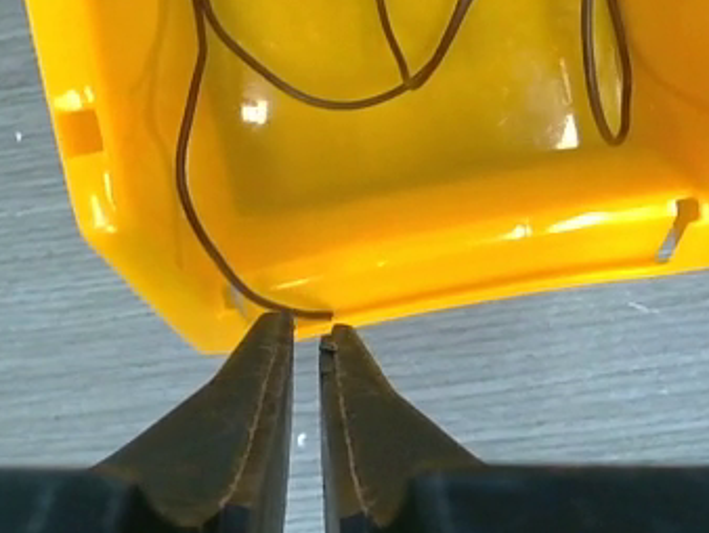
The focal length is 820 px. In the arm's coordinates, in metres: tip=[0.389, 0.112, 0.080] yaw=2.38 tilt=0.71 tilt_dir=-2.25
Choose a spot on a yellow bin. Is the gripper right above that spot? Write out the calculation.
Yellow bin: at (475, 187)
Where the gripper would land: (310, 312)
Error right in the image ≈ 0.035 m
Error up in the image ≈ 0.024 m
Image right, in the arm's axes = (cos(yaw), sin(yaw)) = (cos(2.38), sin(2.38)) = (-0.724, 0.690)
Image up, in the arm's axes = (-sin(yaw), cos(yaw)) = (-0.690, -0.724)
Move = error right × image right + error up × image up = 0.035 × (-0.724, 0.690) + 0.024 × (-0.690, -0.724) = (-0.042, 0.007) m
New position = tip + move = (0.389, 0.112) + (-0.042, 0.007) = (0.347, 0.119) m
Distance to move = √((-0.042)² + 0.007²) = 0.043 m
Lined up (within 0.02 m)? 0.043 ≥ 0.02, so no
